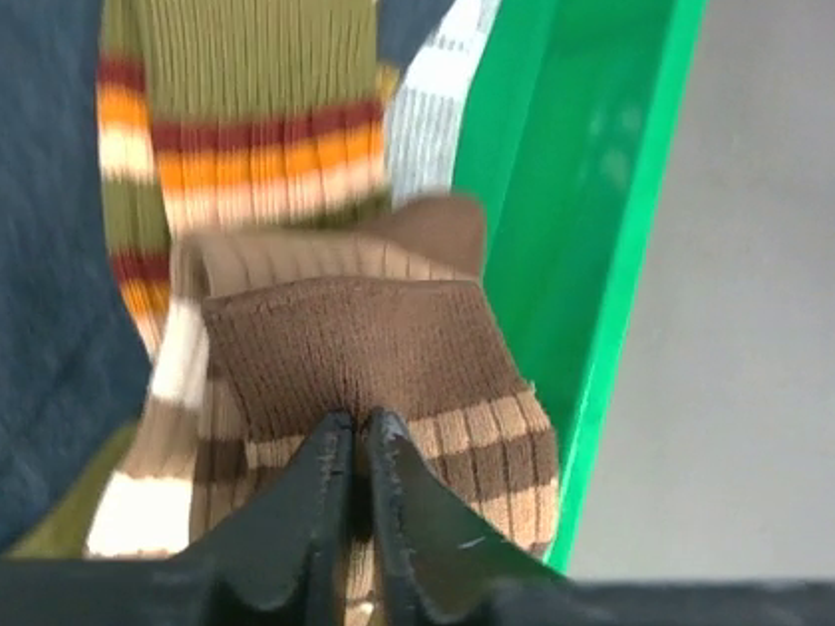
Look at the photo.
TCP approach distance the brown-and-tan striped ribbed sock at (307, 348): 1.0 cm
